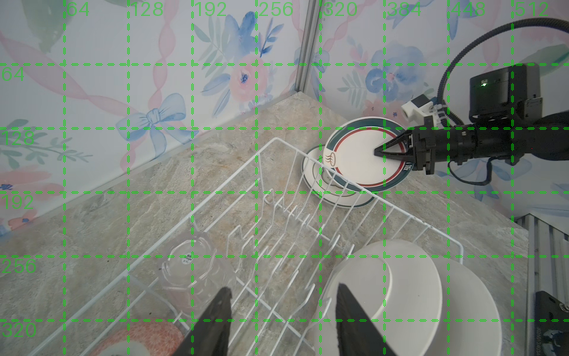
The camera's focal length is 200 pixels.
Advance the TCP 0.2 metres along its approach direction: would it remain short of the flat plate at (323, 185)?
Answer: yes
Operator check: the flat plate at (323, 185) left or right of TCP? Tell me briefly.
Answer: In this image, the flat plate at (323, 185) sits on the gripper's right.
